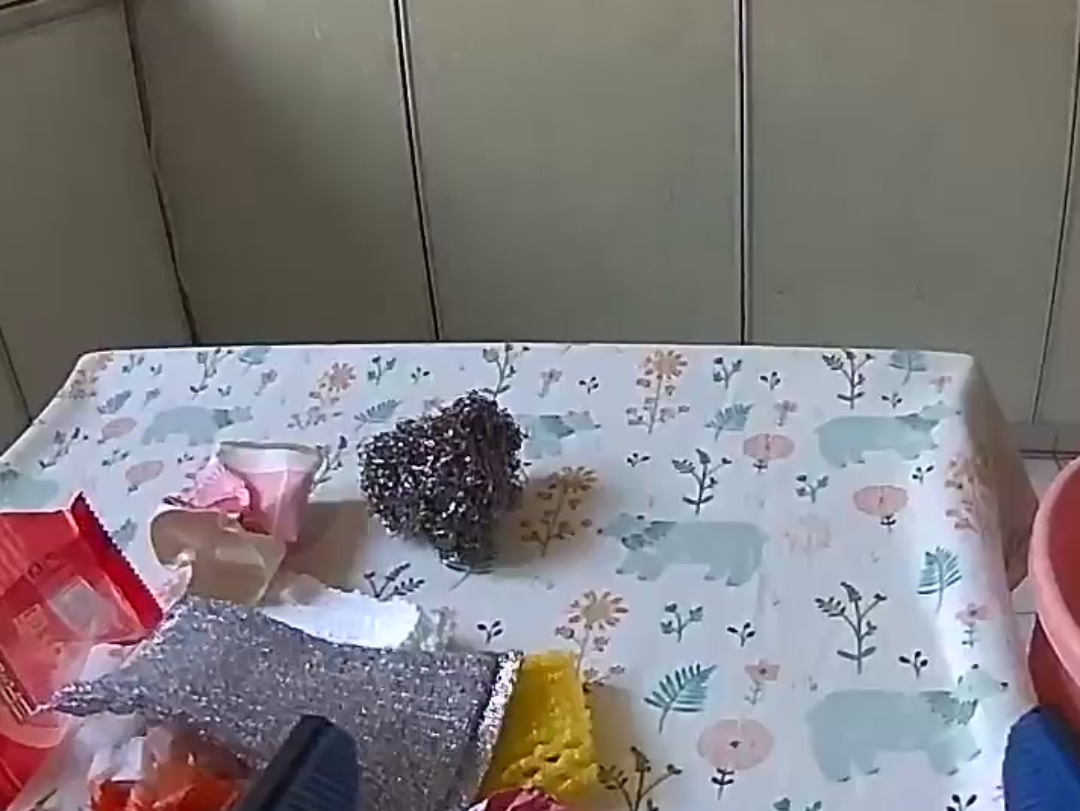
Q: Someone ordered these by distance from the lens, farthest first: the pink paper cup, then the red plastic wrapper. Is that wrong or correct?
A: Correct.
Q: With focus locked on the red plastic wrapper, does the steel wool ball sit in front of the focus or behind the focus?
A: Behind the focus.
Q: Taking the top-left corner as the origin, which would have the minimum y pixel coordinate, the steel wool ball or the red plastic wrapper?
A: The steel wool ball.
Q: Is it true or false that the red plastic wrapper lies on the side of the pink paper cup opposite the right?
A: True.
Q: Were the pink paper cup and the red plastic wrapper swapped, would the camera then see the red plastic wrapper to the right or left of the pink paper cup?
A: Right.
